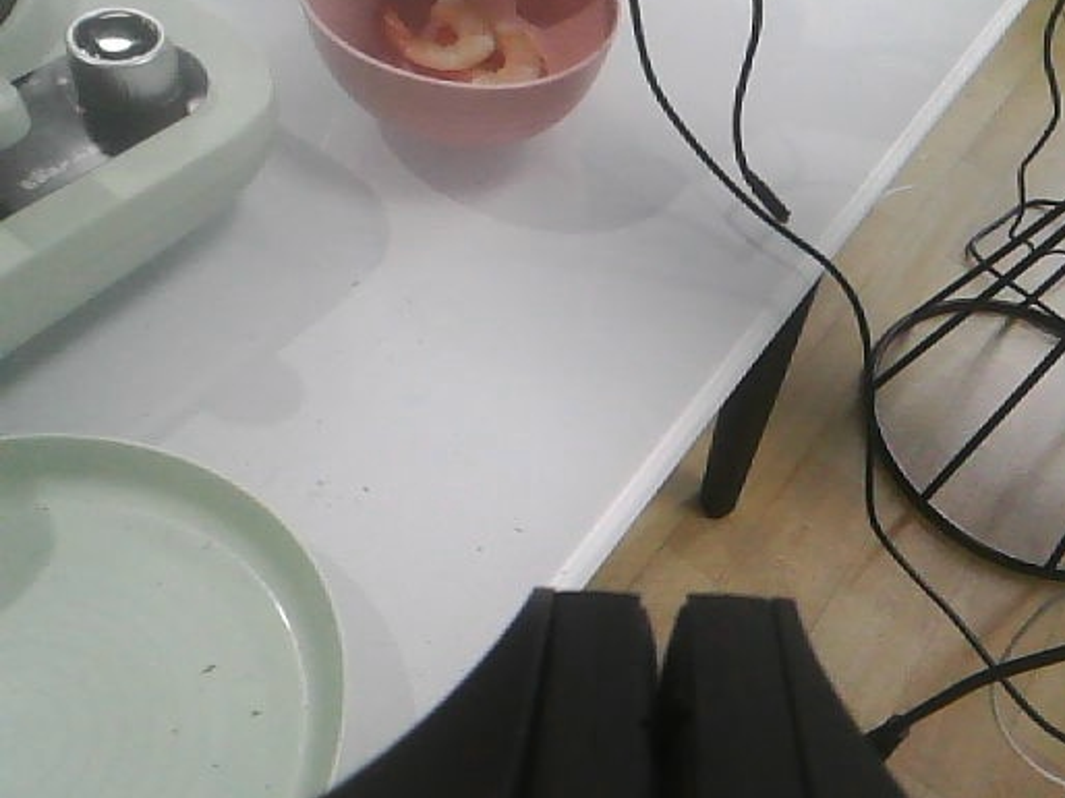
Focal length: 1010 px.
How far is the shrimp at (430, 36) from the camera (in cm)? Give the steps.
Actual size ≈ 4.5 cm
Endpoints: (392, 45), (487, 25)
Apparent size = √((487 - 392)² + (45 - 25)²) = 97 px
Depth = focal length · actual size / apparent size = 1010 · 4.5 / 97 = 46.9 cm
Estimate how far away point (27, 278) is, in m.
0.32
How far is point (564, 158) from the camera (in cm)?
47.4
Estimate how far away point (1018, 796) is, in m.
1.16
